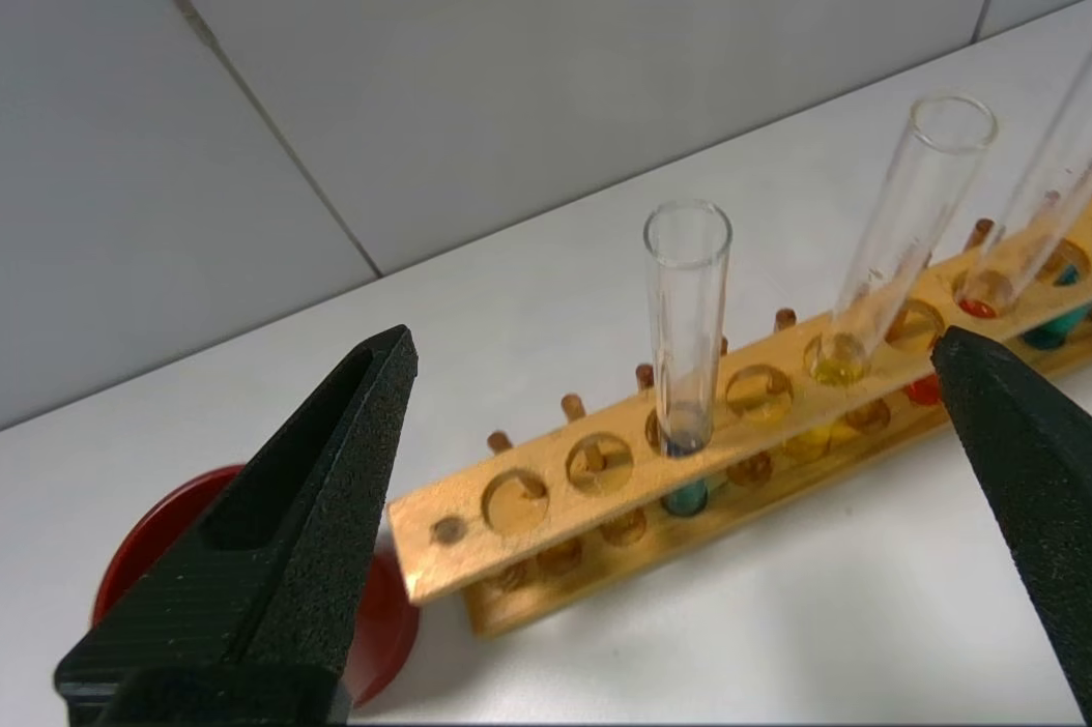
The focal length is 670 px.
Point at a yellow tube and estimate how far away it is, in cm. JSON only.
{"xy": [895, 236], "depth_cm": 17.2}
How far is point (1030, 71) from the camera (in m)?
0.404
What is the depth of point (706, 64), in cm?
36.1
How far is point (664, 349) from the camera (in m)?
0.168
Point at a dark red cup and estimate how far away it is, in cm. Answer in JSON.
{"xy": [149, 527], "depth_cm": 23.1}
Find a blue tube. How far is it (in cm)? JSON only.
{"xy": [686, 312], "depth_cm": 15.0}
